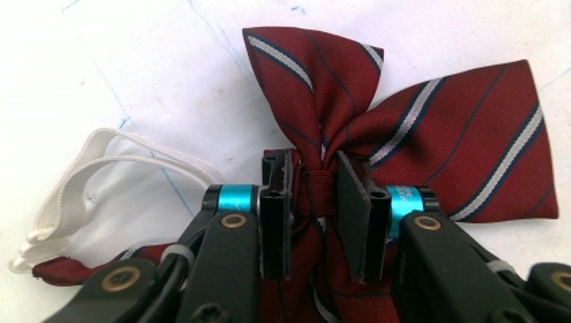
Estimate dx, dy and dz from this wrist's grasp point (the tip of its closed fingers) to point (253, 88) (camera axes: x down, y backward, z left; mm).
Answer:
(-38, -13, 24)

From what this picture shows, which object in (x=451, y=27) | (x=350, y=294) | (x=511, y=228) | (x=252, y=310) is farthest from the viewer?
(x=451, y=27)

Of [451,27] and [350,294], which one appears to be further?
[451,27]

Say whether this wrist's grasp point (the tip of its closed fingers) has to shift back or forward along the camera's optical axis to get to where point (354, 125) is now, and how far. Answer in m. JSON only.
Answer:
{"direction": "back", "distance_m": 0.022}

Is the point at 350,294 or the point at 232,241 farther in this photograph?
the point at 350,294

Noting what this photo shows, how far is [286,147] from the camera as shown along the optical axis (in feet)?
0.393

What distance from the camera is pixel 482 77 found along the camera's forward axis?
9.6 centimetres

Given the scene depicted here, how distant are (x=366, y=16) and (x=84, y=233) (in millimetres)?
152

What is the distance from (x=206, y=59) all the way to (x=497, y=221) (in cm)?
12.6

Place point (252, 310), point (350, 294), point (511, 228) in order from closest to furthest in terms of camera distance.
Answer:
1. point (252, 310)
2. point (350, 294)
3. point (511, 228)

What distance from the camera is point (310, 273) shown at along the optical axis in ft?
0.297

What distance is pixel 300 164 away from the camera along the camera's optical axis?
0.299 feet

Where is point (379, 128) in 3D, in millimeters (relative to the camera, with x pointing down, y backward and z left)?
(-10, -90, -29)

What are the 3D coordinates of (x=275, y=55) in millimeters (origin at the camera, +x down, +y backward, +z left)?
(-31, -86, 3)

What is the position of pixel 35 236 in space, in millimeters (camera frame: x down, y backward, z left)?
(27, -104, 90)

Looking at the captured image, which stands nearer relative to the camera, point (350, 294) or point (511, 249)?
point (350, 294)

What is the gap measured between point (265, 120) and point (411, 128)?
0.190ft

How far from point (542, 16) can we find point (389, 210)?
0.123 m

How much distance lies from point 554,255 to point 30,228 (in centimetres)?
20.8

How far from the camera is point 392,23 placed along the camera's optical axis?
12.7 cm

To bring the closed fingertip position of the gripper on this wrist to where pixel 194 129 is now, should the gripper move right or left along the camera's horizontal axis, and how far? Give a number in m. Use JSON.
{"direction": "left", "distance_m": 0.049}

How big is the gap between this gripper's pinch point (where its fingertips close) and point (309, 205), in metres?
0.024

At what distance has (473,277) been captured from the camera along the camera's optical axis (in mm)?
52

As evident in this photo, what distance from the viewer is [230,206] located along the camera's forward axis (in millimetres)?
83

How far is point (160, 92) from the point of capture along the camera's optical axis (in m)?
0.128

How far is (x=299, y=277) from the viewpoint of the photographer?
8.6 cm

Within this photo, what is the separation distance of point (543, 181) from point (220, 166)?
0.368 feet
